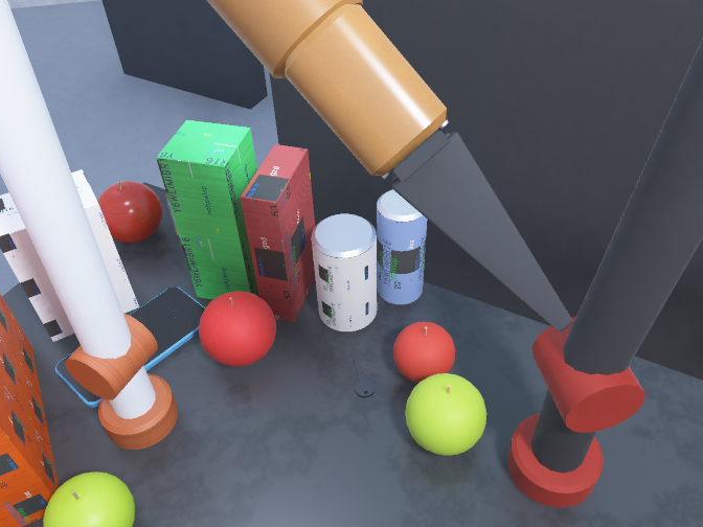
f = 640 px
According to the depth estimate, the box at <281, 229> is 63.3 cm from the camera.
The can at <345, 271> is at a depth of 64.3 cm.
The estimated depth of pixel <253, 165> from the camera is 67.8 cm.
